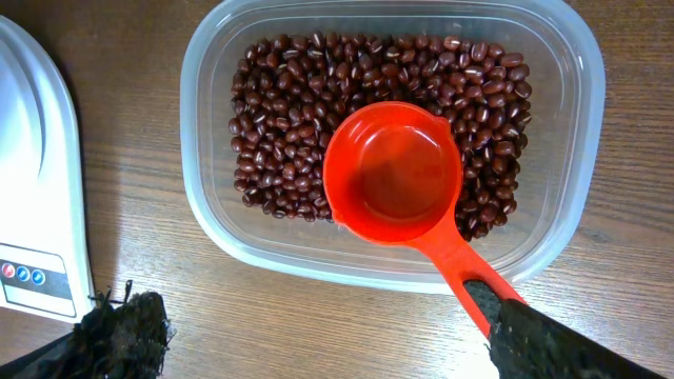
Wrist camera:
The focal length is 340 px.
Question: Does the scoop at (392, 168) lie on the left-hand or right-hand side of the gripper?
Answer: Right

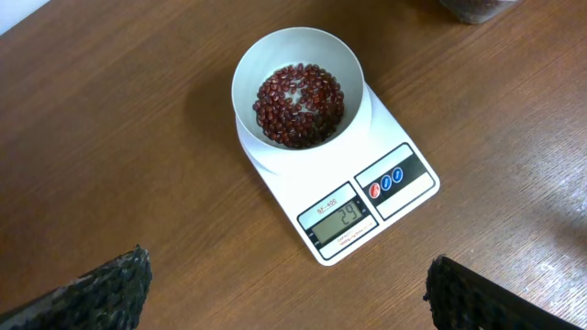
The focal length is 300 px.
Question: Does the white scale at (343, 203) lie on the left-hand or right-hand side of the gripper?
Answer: Right

